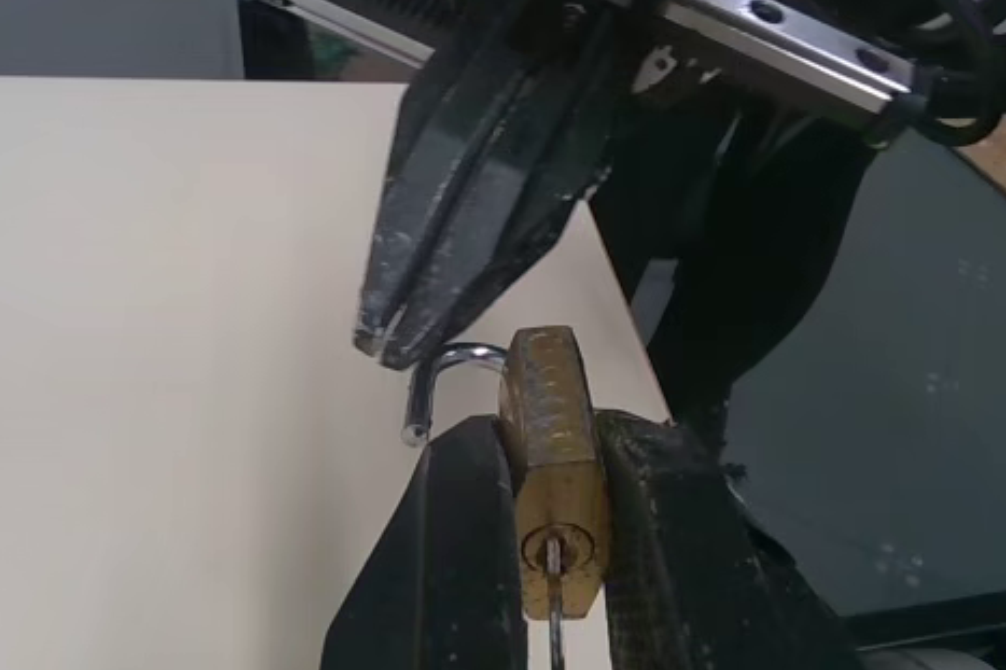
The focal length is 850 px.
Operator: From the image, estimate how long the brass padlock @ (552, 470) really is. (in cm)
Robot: 3.3 centimetres end to end.
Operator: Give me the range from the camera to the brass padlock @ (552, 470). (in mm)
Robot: That's 85 millimetres.
